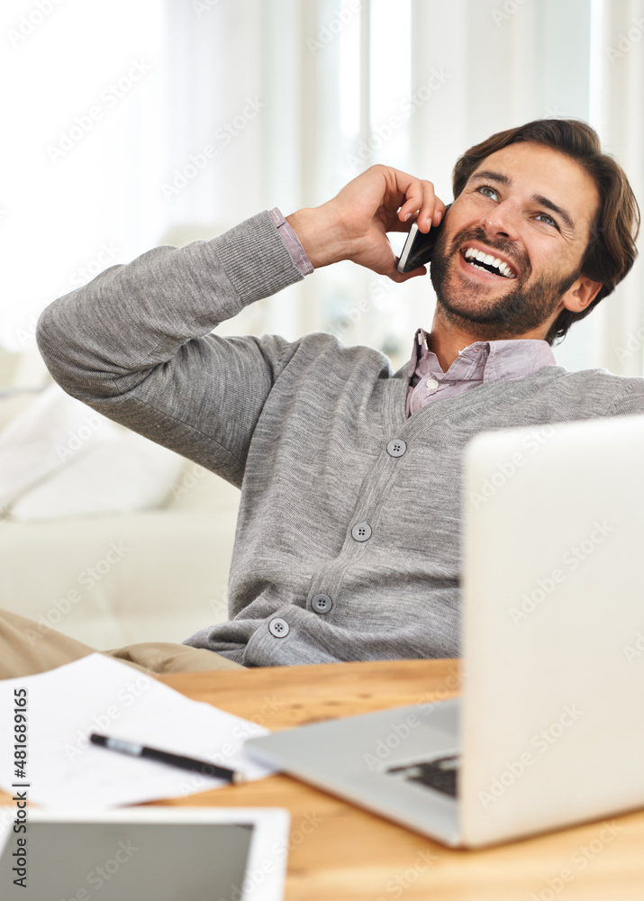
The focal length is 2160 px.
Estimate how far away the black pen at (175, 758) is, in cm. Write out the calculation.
Edge pixels: (88, 737), (242, 779)
True size across the line of sight ≈ 9.8 cm
Size in the image = √((242 - 88)² + (779 - 737)²) = 160 px
Depth = focal length · true size / size in the image = 2160 · 9.8 / 160 = 132.3 cm
